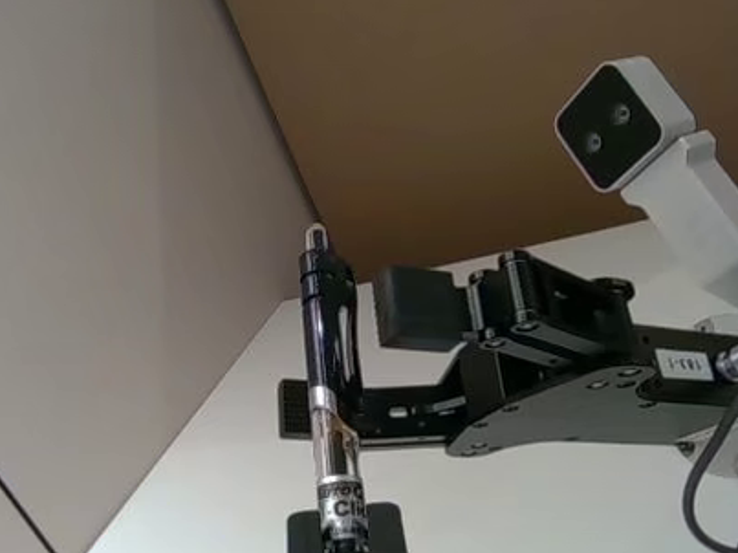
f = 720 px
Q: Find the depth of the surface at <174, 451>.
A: It's roughly 64.5 centimeters from the lens.
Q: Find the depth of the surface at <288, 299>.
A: It's roughly 86.6 centimeters from the lens.
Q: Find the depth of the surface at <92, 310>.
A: It's roughly 60.0 centimeters from the lens.
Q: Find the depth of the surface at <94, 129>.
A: It's roughly 62.2 centimeters from the lens.
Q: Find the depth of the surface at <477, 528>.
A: It's roughly 43.7 centimeters from the lens.
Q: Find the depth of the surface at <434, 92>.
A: It's roughly 74.9 centimeters from the lens.
